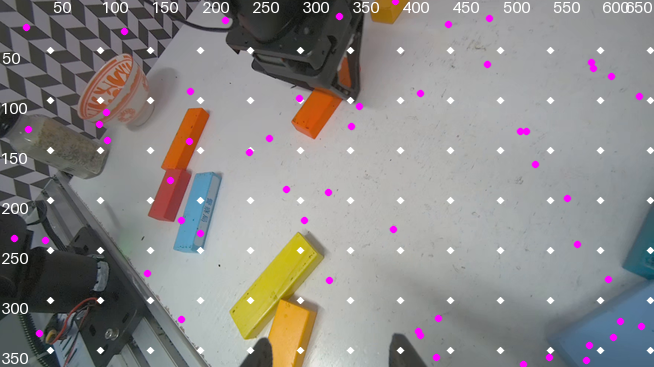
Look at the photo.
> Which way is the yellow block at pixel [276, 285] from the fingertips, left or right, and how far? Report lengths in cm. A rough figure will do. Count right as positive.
-3
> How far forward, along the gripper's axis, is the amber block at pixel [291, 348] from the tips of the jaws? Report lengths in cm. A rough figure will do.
6
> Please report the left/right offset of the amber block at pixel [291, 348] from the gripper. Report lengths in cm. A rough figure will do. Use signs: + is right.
-2
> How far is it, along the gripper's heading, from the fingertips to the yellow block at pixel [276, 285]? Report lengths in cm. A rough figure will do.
9
